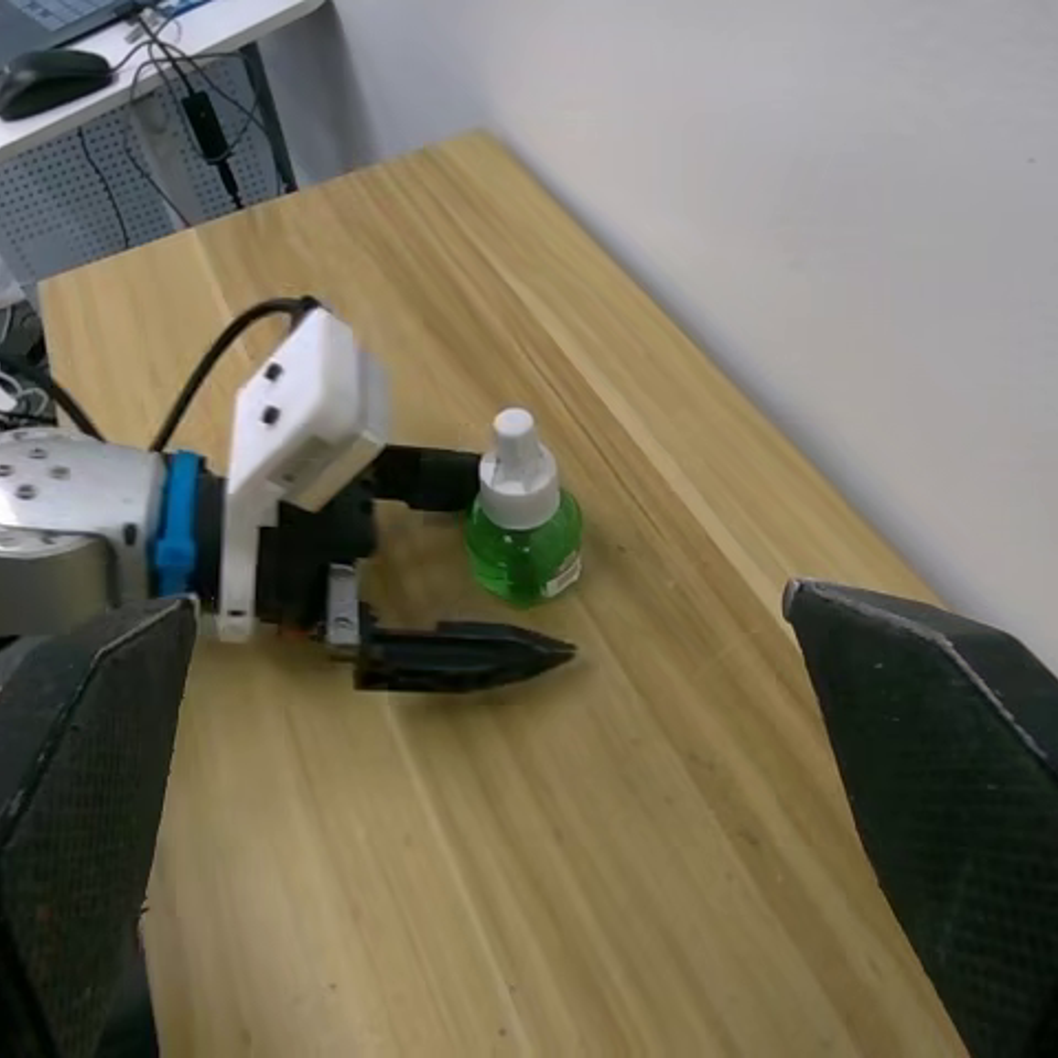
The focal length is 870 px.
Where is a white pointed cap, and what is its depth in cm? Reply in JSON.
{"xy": [519, 497], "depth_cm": 28.6}
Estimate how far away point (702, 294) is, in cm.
41.0
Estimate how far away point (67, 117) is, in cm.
77.9
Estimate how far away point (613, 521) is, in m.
0.329
